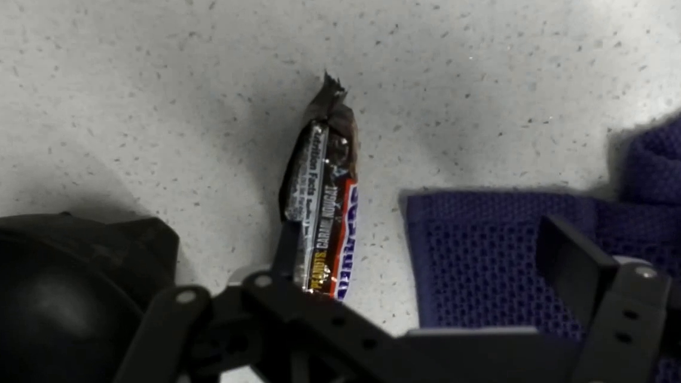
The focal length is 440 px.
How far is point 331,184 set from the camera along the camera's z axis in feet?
0.572

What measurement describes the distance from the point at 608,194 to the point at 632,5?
75mm

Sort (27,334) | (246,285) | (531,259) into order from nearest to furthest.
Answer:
(246,285)
(531,259)
(27,334)

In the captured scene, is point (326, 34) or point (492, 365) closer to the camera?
point (492, 365)

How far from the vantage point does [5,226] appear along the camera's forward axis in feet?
0.556

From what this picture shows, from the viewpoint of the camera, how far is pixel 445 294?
21.4 cm

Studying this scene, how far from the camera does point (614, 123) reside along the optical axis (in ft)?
0.576

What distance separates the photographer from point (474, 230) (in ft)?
0.649

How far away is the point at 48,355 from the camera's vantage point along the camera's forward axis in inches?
9.45

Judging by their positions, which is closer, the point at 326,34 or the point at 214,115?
the point at 326,34

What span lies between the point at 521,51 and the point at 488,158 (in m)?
0.045

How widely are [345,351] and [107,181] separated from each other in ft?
0.608

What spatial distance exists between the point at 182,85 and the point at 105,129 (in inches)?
1.88

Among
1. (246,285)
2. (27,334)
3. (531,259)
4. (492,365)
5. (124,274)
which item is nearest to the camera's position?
(492,365)

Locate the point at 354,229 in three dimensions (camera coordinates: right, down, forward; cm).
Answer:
(0.6, 1.7, 19.9)

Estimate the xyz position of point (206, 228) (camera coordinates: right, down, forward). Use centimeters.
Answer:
(-6.8, 1.9, 22.3)

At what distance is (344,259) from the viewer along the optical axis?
0.661 feet

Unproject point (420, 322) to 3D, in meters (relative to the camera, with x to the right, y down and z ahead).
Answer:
(0.041, 0.068, 0.226)

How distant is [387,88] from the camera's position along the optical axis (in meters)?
0.183

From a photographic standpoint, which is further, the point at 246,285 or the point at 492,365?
the point at 246,285

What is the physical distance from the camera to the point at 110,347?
0.806 ft

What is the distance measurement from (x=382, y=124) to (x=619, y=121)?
0.095 meters
